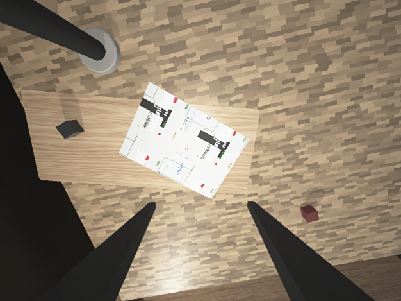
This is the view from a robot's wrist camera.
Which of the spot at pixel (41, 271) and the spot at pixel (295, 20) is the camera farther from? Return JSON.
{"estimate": "spot at pixel (41, 271)"}

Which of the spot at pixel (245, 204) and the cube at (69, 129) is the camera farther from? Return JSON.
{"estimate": "spot at pixel (245, 204)"}

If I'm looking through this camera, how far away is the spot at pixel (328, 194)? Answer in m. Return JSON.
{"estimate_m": 0.464}

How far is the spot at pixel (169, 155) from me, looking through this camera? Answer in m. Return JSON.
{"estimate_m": 0.436}

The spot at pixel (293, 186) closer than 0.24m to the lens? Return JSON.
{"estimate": false}

